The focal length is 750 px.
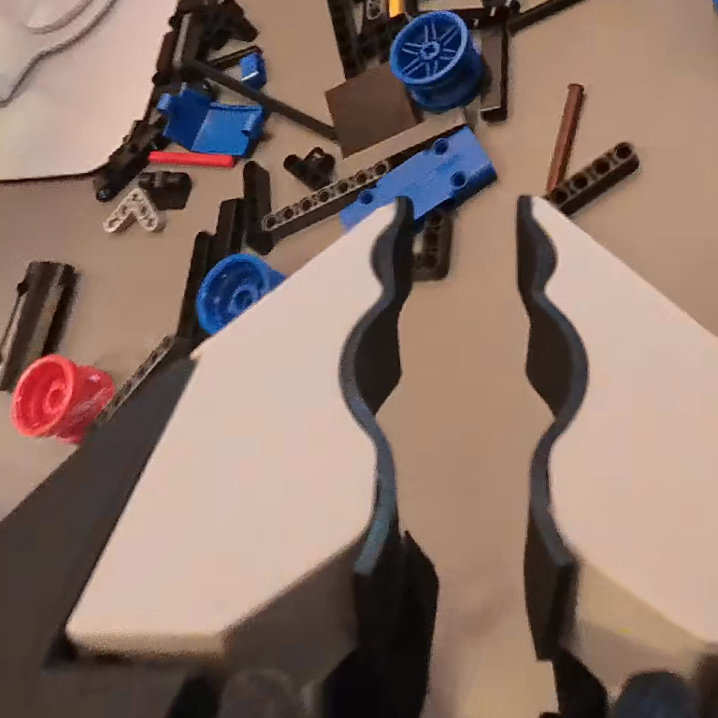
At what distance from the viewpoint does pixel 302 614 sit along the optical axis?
7.1cm

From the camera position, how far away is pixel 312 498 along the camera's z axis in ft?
0.26

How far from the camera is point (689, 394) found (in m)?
0.09

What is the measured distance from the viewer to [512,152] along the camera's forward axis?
0.25 meters

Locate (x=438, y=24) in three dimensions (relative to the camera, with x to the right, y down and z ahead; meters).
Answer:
(0.029, -0.122, 0.261)

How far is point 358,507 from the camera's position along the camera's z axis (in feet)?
0.25

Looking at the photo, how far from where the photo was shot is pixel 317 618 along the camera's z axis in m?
0.07

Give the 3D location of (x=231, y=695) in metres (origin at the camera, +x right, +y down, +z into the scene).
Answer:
(-0.009, 0.026, 0.063)

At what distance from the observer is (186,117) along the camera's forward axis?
1.064 ft

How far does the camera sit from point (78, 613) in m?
0.07

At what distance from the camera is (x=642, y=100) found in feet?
0.76
